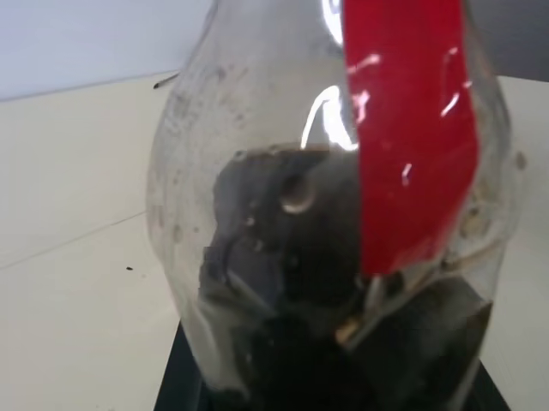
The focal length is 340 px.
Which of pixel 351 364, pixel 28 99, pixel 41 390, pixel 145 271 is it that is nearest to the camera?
pixel 351 364

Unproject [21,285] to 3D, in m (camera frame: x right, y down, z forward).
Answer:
(-0.132, 0.041, 0.175)

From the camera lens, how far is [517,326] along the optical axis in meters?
0.15

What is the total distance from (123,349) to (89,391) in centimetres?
1.9

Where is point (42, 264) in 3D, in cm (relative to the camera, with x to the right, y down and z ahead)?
(-13.0, 3.2, 18.9)

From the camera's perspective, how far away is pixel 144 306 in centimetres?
16.6

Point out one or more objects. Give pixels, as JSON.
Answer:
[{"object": "dark drink", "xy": [292, 282]}]

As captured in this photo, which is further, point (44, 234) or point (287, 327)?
point (44, 234)

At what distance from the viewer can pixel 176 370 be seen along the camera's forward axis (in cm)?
6.6

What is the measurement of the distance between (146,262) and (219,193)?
0.06 metres

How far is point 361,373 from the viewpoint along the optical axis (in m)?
0.06

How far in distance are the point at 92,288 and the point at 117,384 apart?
5.9 centimetres

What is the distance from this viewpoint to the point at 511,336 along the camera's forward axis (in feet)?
0.48

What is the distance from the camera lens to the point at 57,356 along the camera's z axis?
0.14m

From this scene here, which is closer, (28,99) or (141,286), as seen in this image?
(141,286)

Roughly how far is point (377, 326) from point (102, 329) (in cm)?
13.0

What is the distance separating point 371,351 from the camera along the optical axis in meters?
0.07

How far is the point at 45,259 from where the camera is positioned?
19.2 centimetres
